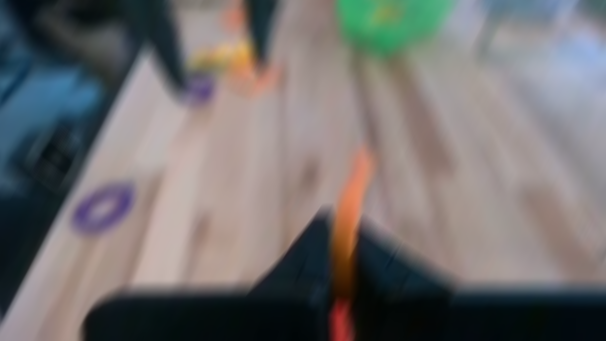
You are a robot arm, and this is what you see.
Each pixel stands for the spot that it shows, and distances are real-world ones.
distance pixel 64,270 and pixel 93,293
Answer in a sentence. In the real scene, pixel 64,270 and pixel 93,293 are separated by 4 cm, point to point.
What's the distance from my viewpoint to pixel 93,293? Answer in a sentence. The camera is separated from pixel 93,293 by 25 cm.
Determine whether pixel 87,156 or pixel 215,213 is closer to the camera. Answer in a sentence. In the depth comparison of pixel 87,156 and pixel 215,213, the closer one is pixel 215,213.
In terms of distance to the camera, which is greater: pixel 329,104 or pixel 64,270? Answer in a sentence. Of pixel 329,104 and pixel 64,270, the camera is farther from pixel 329,104.
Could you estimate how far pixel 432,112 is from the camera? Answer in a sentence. Measured from the camera, pixel 432,112 is 37 cm away.
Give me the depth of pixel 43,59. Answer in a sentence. The z-distance from the camera to pixel 43,59 is 118 cm.
